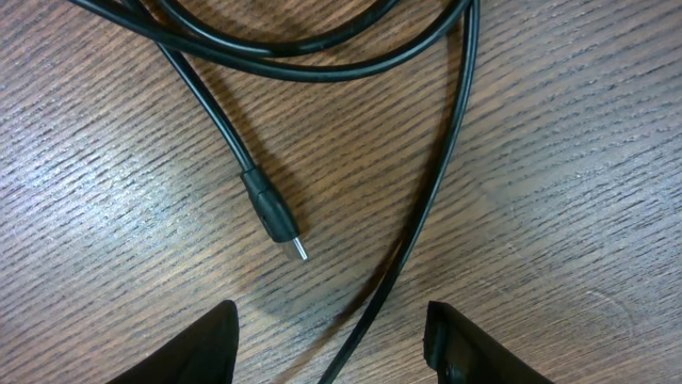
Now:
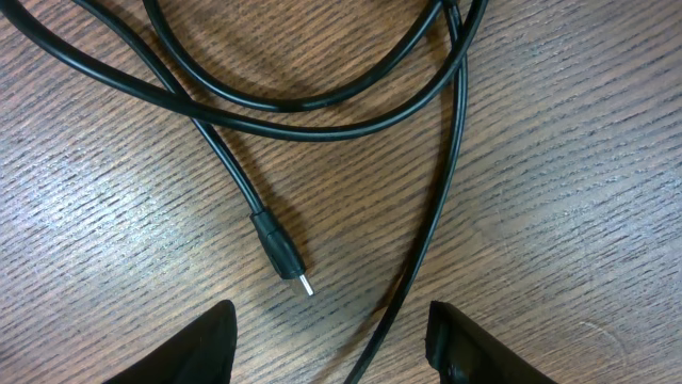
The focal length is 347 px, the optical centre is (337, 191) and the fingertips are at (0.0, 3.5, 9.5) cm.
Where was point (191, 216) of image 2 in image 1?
[177, 175]
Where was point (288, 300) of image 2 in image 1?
[281, 265]
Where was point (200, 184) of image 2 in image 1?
[186, 140]
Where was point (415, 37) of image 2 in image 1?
out of view
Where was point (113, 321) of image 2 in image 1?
[99, 287]
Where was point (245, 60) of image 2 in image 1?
[233, 1]
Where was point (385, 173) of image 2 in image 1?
[385, 129]
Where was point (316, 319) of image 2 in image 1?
[311, 286]
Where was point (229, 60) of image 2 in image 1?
[215, 1]
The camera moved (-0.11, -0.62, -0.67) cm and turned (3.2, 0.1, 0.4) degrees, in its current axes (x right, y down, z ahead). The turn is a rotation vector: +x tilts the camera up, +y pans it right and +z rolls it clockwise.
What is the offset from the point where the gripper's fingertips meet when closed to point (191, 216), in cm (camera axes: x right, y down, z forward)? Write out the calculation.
Match in image 1: (177, 175)
Lens distortion: small
Corrected for the turn = (177, 175) rotated by (-3.2, -0.1, -0.4) degrees = (176, 196)
Parallax in y = 196 - 216 = -20 px
Pixels from centre = 196 - 191 = 5 px
Depth = (focal length · move down - pixels from centre · move ahead) / parallax = (347 · (-0.62) - 5 · (-0.67)) / (-20) = (-215.14 - (-3.35)) / (-20) = -211.79 / (-20) = 10.6 cm
Right of the camera = (x - centre x) · depth / focal length = (191 - 337) · 10.6 / 347 = -4.5 cm
Down from the camera = (y - centre y) · depth / focal length = (216 - 191) · 10.6 / 347 = 0.8 cm
From the fingertips = (right, down, depth) - fingertips = (-4.5, 0.8, 10.6) - (0.0, 3.5, 9.5) = (-4.5, -2.7, 1.1) cm
Is that point where the fingertips would close? no
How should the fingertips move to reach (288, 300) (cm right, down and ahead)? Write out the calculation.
Match in image 1: (281, 265)
Lens distortion: small
Corrected for the turn = (281, 265) rotated by (-3.2, -0.1, -0.4) degrees = (280, 286)
Parallax in y = 286 - 300 = -14 px
Pixels from centre = 286 - 191 = 95 px
Depth = (focal length · move down - pixels from centre · move ahead) / parallax = (347 · (-0.62) - 95 · (-0.67)) / (-14) = (-215.14 - (-63.65)) / (-14) = -151.49 / (-14) = 10.8 cm
Right of the camera = (x - centre x) · depth / focal length = (288 - 337) · 10.8 / 347 = -1.5 cm
Down from the camera = (y - centre y) · depth / focal length = (300 - 191) · 10.8 / 347 = 3.4 cm
From the fingertips = (right, down, depth) - fingertips = (-1.5, 3.4, 10.8) - (0.0, 3.5, 9.5) = (-1.5, -0.1, 1.3) cm
Is that point where the fingertips would close? maybe
